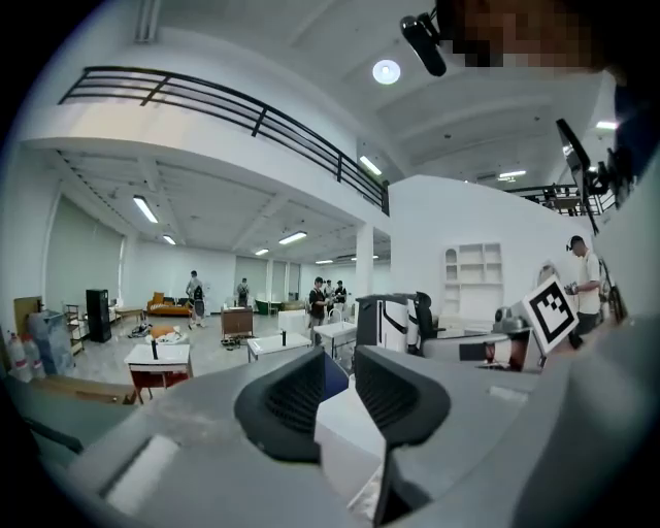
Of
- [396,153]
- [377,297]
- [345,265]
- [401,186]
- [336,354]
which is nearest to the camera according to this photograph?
[377,297]

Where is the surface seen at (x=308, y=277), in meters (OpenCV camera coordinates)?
(-0.901, 0.368, 5.497)

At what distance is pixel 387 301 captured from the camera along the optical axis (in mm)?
1891

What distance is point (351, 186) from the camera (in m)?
2.747

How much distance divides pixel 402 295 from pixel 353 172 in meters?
2.325

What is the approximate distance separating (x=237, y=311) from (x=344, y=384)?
141.58 inches

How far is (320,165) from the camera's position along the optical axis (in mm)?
2151

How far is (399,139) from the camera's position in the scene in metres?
3.570

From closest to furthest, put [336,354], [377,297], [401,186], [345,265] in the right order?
[377,297], [336,354], [401,186], [345,265]

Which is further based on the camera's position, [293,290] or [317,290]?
[293,290]

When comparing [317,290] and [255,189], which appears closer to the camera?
[255,189]

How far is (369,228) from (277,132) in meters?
2.082

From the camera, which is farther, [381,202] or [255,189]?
[381,202]

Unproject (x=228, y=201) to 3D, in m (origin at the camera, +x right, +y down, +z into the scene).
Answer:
(-1.835, -1.152, 2.275)

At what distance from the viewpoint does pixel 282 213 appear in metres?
2.840

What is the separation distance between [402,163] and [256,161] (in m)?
4.441

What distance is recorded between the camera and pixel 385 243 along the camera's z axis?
443.9cm

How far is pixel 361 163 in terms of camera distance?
4.432 metres

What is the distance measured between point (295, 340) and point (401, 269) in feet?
7.576

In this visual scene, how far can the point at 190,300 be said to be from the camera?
362.5 centimetres

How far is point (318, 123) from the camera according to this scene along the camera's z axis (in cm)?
223.0

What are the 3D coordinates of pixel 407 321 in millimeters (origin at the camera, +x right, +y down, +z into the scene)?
(992, 721, 1913)

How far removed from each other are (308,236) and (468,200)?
12.272 feet
